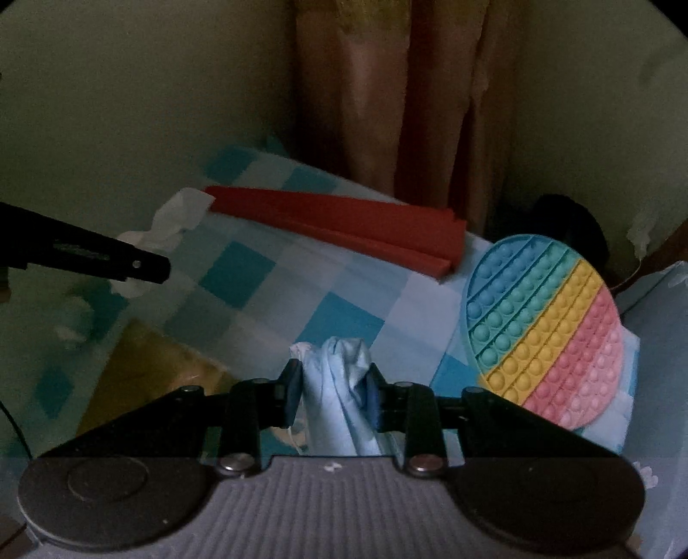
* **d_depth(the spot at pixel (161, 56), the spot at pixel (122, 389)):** 3 centimetres
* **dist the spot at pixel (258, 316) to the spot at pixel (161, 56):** 27 centimetres
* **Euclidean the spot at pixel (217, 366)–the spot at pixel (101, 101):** 25 centimetres
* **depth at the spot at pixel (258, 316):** 26 centimetres
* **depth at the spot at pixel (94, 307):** 27 centimetres
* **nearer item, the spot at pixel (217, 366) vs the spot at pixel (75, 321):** the spot at pixel (217, 366)
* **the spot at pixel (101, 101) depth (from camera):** 18 centimetres
